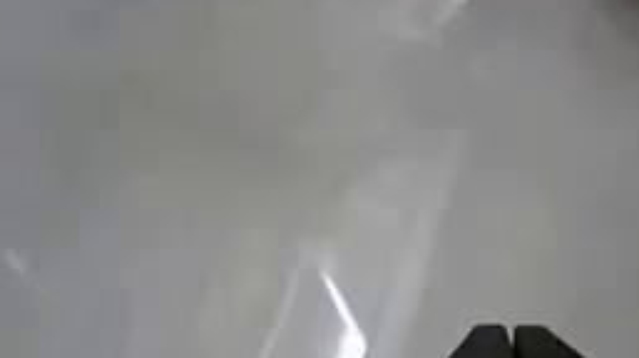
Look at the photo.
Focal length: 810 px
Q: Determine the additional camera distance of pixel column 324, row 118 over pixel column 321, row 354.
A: 4.5 centimeters
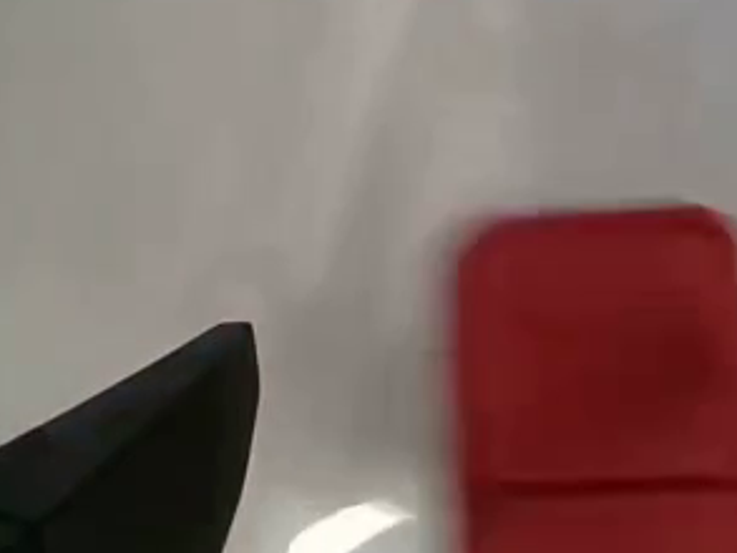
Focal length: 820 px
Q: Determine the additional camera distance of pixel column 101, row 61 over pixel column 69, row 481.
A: 15.5 centimeters
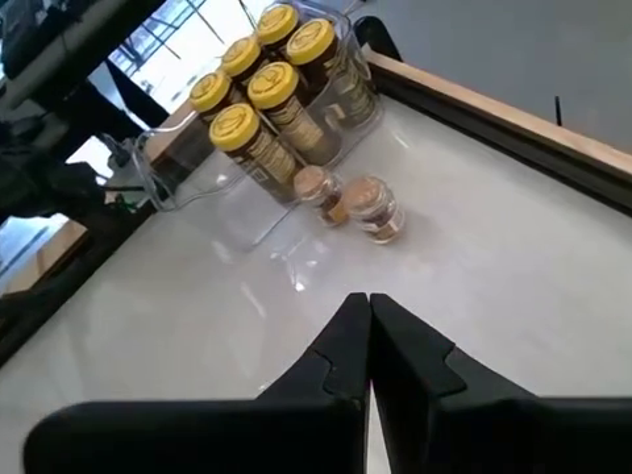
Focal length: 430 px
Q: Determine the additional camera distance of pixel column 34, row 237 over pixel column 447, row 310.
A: 234.7 centimeters
